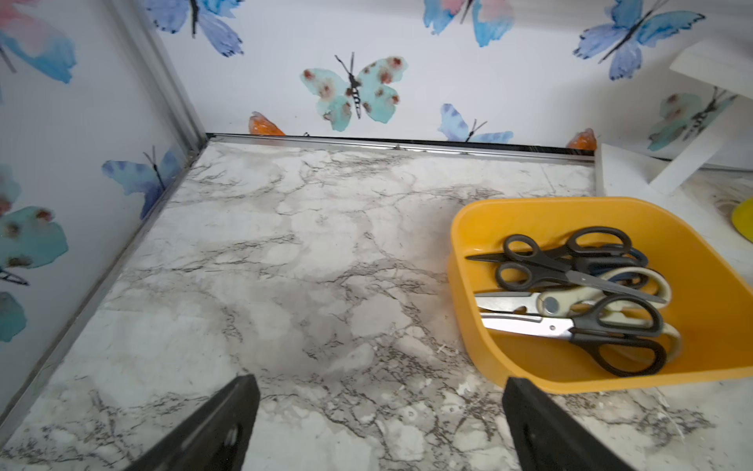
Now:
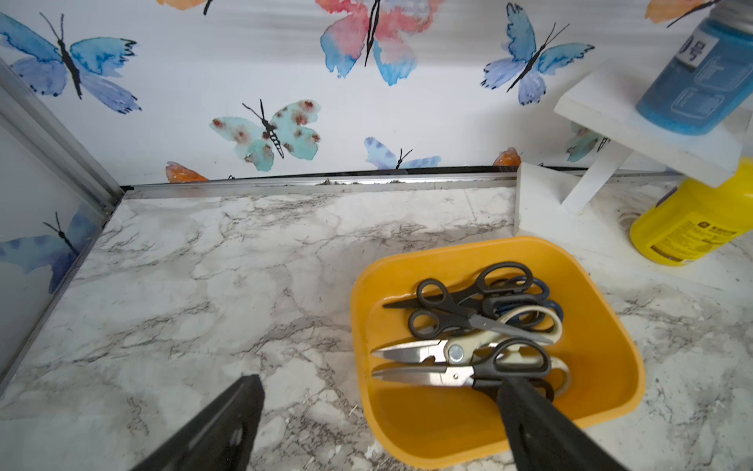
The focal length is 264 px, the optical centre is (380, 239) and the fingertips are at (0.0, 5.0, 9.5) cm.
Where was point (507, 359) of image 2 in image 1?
[608, 318]
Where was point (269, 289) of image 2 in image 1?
[350, 230]
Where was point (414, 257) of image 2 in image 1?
[507, 203]
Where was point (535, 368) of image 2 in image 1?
[643, 328]
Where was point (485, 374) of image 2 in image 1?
[586, 327]
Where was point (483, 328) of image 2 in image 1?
[582, 283]
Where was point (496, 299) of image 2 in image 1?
[592, 260]
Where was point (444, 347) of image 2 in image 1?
[537, 299]
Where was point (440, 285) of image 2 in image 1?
[530, 242]
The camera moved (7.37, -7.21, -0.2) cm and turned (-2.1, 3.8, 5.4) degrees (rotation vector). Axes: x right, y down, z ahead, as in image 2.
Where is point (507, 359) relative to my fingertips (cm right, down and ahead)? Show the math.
Same point in image 1: (608, 318)
Lens distortion: small
Without the rotation = (608, 318) rotated by (2.1, -3.8, -5.4) degrees = (583, 284)
Parallax in x = 583 − 507 = 76 px
Pixels from centre = 583 − 380 = 203 px
Depth = (focal length × move right − pixels from centre × move ahead) / parallax = (264 × 7.37 − 203 × (-0.2)) / 76 = (1945.68 − (-40.6)) / 76 = 1986.28 / 76 = 26.1 cm
Right of the camera ≈ 12.6 cm
Down from the camera ≈ 11.1 cm
From the fingertips = (right, down, depth) − fingertips = (12.6, 11.1, 26.1) − (0.0, 5.0, 9.5) = (12.6, 6.1, 16.6) cm
Between the fingers? no
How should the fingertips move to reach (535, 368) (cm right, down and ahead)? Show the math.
Same point in image 1: (643, 328)
Lens distortion: small
Without the rotation = (643, 328) rotated by (2.1, -3.8, -5.4) degrees = (614, 290)
Parallax in x = 614 − 535 = 79 px
Pixels from centre = 614 − 380 = 234 px
Depth = (focal length × move right − pixels from centre × move ahead) / parallax = (264 × 7.37 − 234 × (-0.2)) / 79 = (1945.68 − (-46.8)) / 79 = 1992.48 / 79 = 25.2 cm
Right of the camera ≈ 14.8 cm
Down from the camera ≈ 11.5 cm
From the fingertips = (right, down, depth) − fingertips = (14.8, 11.5, 25.2) − (0.0, 5.0, 9.5) = (14.8, 6.5, 15.7) cm
Between the fingers? no
